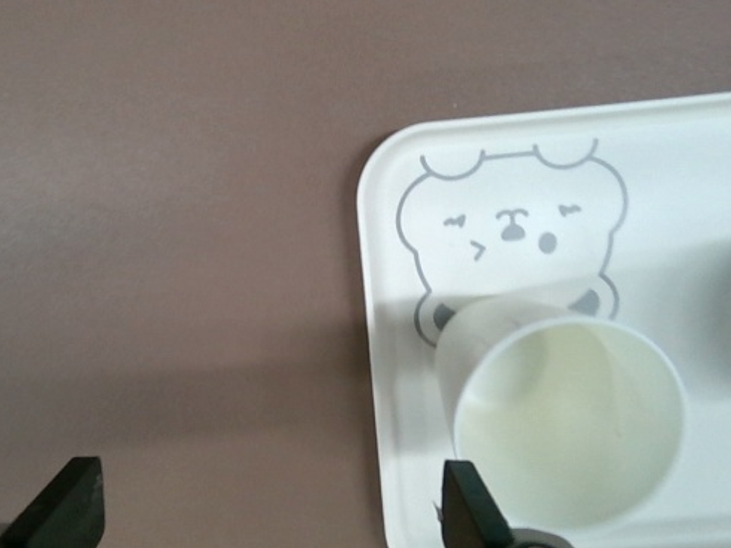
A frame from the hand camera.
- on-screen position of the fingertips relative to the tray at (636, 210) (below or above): Below
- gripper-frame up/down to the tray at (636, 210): Up 3 inches
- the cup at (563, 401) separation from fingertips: 7 inches
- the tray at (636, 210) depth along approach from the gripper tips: 4 inches
